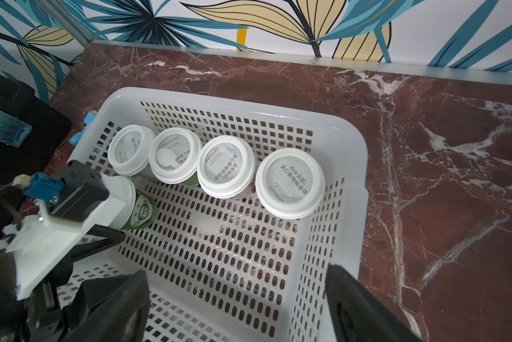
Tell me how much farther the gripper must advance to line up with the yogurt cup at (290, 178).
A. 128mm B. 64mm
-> A
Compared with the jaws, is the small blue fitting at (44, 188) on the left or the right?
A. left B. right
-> A
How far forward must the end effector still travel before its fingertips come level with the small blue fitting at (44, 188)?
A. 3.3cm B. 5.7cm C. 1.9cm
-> B
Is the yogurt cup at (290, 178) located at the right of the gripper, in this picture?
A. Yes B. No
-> A
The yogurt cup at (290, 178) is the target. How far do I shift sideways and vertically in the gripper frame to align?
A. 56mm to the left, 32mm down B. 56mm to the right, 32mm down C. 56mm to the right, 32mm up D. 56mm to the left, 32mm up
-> B
